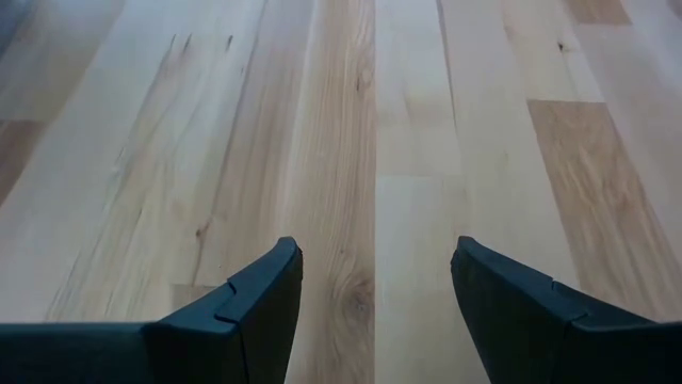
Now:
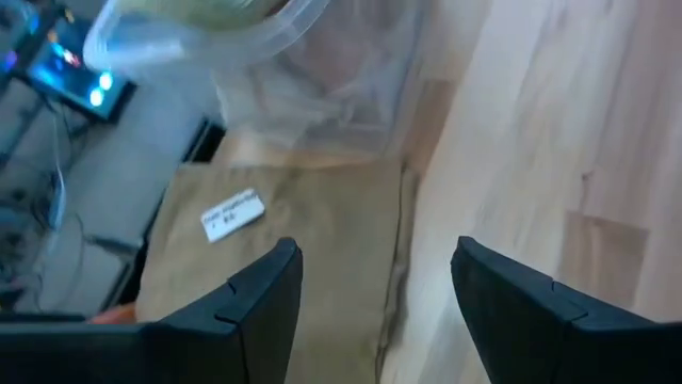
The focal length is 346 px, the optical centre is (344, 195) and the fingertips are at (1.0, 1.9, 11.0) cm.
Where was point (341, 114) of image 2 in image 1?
out of view
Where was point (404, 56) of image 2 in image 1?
out of view
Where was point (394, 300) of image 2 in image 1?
out of view
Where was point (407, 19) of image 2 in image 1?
out of view
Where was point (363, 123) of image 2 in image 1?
out of view
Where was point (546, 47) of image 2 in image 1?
[165, 81]
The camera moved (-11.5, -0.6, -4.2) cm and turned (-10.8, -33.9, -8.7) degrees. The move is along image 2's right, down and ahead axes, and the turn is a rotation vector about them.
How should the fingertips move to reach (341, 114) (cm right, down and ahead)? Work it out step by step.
Match in image 1: out of view, so can't triangulate
Depth by eye ≈ 24.9 cm
Right of the camera = (x - centre x) · depth / focal length = (341 - 344) · 24.9 / 346 = -0.2 cm
Down from the camera = (y - centre y) · depth / focal length = (114 - 195) · 24.9 / 346 = -5.8 cm
From the fingertips = (right, down, depth) - fingertips = (-0.2, -5.8, 24.9) - (1.0, 1.9, 11.0) = (-1.2, -7.7, 13.9) cm
Between the fingers? no
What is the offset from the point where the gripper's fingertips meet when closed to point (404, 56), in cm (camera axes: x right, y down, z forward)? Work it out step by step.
Match in image 1: out of view, so can't triangulate
Depth by eye ≈ 29.4 cm
Right of the camera = (x - centre x) · depth / focal length = (404 - 344) · 29.4 / 346 = 5.1 cm
Down from the camera = (y - centre y) · depth / focal length = (56 - 195) · 29.4 / 346 = -11.8 cm
From the fingertips = (right, down, depth) - fingertips = (5.1, -11.8, 29.4) - (1.0, 1.9, 11.0) = (4.1, -13.7, 18.4) cm
Between the fingers? no
